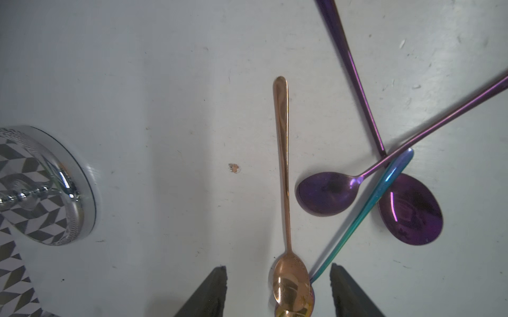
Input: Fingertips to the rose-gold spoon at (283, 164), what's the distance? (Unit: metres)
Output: 0.087 m
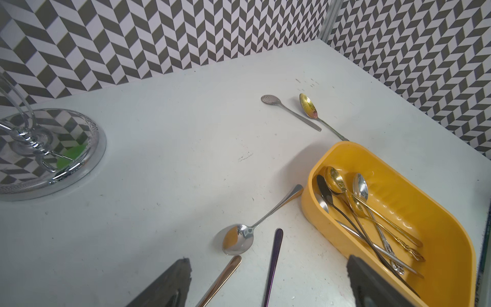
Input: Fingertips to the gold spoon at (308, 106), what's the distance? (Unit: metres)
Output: 0.404 m
